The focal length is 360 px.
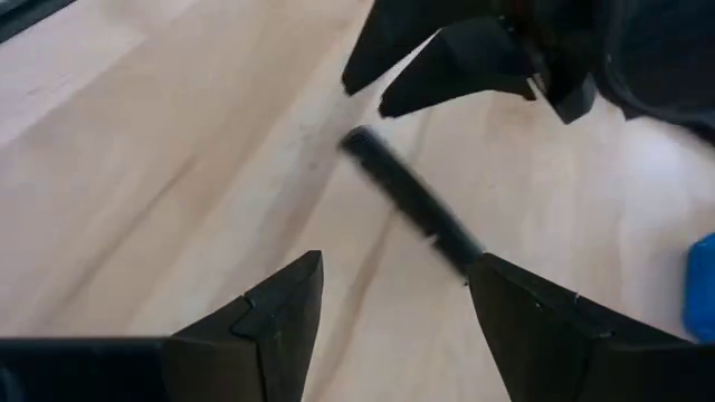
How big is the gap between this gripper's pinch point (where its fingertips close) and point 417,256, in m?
0.12

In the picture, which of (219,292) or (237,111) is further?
(237,111)

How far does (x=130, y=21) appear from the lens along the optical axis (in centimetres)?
22.1

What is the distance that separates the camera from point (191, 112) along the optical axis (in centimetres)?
20.9

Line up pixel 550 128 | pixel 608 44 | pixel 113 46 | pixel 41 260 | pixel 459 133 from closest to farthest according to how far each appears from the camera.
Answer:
pixel 608 44 < pixel 41 260 < pixel 113 46 < pixel 459 133 < pixel 550 128

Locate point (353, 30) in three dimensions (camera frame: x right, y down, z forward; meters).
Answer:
(-0.004, -0.141, 0.294)

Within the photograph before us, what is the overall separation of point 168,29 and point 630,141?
0.43 m

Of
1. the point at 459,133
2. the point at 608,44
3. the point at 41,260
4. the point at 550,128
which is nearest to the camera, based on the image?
the point at 608,44

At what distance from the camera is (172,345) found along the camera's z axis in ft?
0.12

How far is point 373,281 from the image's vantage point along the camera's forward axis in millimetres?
202

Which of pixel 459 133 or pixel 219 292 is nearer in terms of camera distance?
pixel 219 292

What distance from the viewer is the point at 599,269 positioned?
27.1cm

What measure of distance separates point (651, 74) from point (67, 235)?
0.23 metres

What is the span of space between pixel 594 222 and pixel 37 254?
1.183ft

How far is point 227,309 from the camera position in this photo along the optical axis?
68mm

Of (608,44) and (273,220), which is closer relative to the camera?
(608,44)

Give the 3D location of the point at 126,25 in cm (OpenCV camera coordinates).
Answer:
(-14.2, -10.9, 21.9)

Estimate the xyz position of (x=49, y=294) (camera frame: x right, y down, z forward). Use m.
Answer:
(-0.128, 0.038, 0.149)

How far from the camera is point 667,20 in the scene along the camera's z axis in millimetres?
101

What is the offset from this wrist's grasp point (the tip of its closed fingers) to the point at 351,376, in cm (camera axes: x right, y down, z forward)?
(-1.4, 6.7, 6.7)

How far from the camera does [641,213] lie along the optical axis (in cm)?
32.3

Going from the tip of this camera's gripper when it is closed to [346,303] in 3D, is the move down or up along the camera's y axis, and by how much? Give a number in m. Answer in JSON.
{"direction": "down", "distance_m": 0.035}

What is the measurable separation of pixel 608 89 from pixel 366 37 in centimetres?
9.5

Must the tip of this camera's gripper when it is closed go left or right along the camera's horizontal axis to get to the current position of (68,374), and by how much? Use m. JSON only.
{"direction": "left", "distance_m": 0.039}

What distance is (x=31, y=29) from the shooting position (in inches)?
7.72

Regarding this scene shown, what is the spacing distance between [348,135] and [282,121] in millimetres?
44

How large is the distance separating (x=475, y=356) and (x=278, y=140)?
17.1 cm
